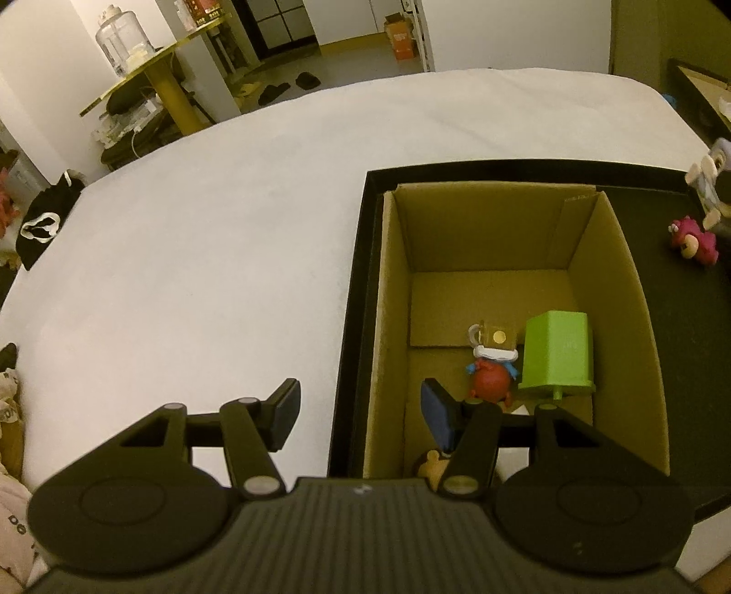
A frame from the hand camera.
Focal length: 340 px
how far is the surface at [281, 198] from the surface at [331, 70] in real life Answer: Roughly 74.6 in.
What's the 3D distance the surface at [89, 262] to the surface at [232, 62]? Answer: ~107.6 in
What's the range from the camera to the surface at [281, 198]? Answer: Maybe 15.8 in.
